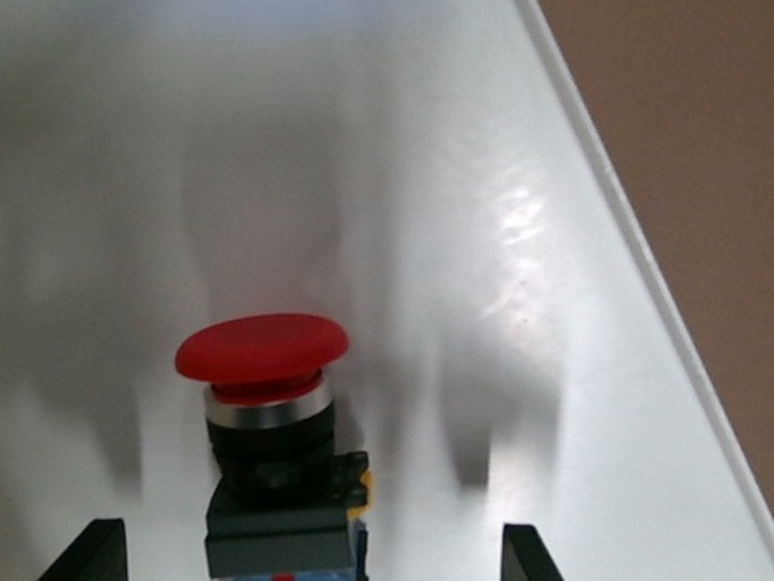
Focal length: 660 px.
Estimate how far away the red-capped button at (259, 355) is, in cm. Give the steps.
Physical size ~ 3.8 cm
Opposite edges: (175, 363), (347, 348)
Size in the image = sqrt((347 - 175)**2 + (363 - 348)**2) = 173 px
Distance = focal length * physical size / size in the image = 660 * 3.8 / 173 = 14.5 cm
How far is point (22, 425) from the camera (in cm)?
17.8
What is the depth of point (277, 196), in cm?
16.3
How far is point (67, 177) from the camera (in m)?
0.165
